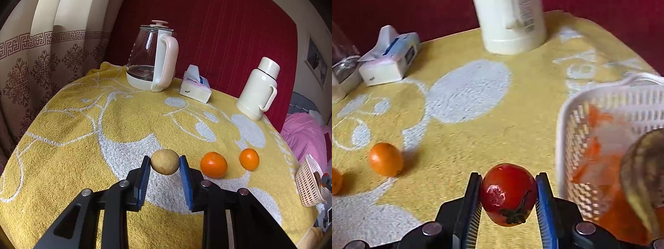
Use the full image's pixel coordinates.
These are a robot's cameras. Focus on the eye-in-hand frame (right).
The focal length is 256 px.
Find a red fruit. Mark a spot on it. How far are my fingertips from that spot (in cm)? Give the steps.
Where the fingertips would meet: at (508, 187), depth: about 12.9 cm
Red fruit: at (508, 193), depth: about 10.6 cm
Forward = object depth - fingertip depth = 10.6 - 12.9 = -2.3 cm
Right of the fingertips: about 0.0 cm
Down from the fingertips: about -0.4 cm
Total distance = sqrt(forward^2 + right^2 + down^2) = sqrt((-2.3)^2 + 0.0^2 + (-0.4)^2) = 2.3 cm
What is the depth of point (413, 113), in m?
0.36
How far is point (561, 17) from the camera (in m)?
0.53
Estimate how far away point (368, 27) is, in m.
0.92
